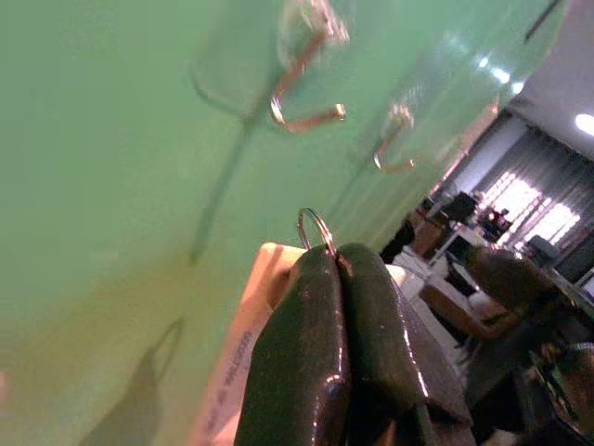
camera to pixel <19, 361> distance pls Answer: roughly 100 millimeters
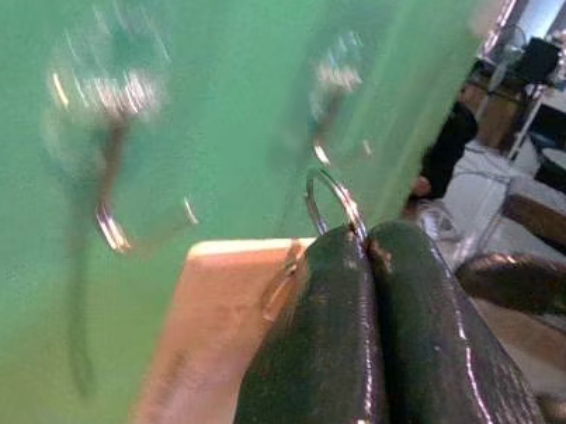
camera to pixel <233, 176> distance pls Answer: roughly 165 millimeters
